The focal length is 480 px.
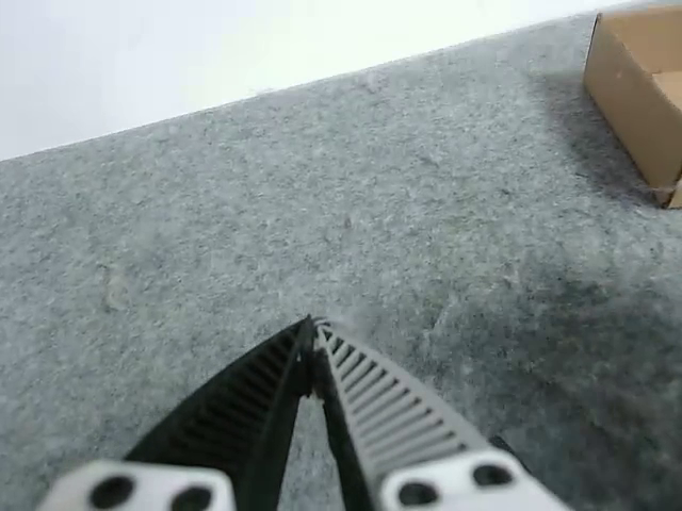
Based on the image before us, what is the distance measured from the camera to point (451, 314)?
23.0 cm

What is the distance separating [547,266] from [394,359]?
9.2 cm

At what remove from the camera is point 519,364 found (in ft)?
0.677

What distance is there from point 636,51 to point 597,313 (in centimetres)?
22.7

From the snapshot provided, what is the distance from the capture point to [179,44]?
1.278 ft

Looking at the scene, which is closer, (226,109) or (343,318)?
(343,318)

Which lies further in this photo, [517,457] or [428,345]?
[428,345]

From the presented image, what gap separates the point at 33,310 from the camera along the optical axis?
281 millimetres

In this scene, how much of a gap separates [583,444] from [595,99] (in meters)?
0.257

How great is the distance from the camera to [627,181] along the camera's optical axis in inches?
10.93

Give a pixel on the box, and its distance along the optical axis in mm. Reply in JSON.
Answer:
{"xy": [634, 92], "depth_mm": 284}

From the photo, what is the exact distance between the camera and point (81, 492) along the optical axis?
6.9 cm

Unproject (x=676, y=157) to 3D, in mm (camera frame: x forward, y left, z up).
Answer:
(244, -171, 50)

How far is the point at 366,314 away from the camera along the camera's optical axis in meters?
0.239

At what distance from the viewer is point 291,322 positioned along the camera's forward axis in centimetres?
24.3

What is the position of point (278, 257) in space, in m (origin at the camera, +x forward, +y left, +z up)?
(0.279, 0.036, -0.001)

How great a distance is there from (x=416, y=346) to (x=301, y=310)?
0.063 metres

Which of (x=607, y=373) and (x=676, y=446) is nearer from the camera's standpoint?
(x=676, y=446)
